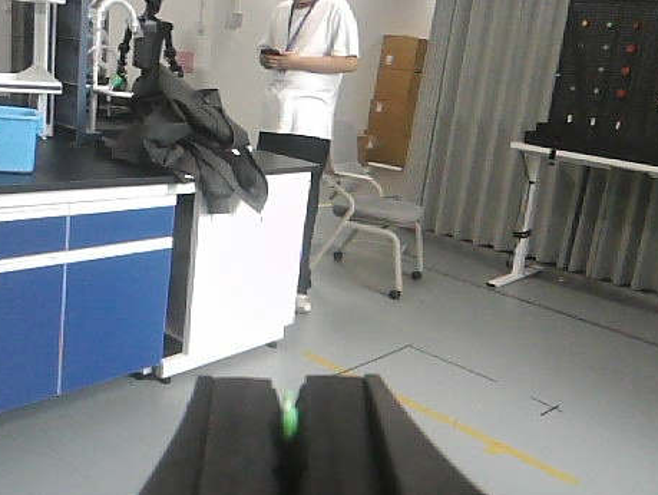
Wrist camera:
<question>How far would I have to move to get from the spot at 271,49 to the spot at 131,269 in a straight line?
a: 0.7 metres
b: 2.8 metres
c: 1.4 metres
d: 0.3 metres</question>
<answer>c: 1.4 metres</answer>
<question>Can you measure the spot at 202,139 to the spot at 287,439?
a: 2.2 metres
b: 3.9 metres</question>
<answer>a: 2.2 metres</answer>
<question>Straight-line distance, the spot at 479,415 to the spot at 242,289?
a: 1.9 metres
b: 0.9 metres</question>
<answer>b: 0.9 metres</answer>
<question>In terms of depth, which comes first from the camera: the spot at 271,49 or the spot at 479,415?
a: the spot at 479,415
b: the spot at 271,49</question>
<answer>a: the spot at 479,415</answer>
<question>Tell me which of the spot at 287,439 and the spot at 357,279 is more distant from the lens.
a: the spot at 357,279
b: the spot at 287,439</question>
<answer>a: the spot at 357,279</answer>
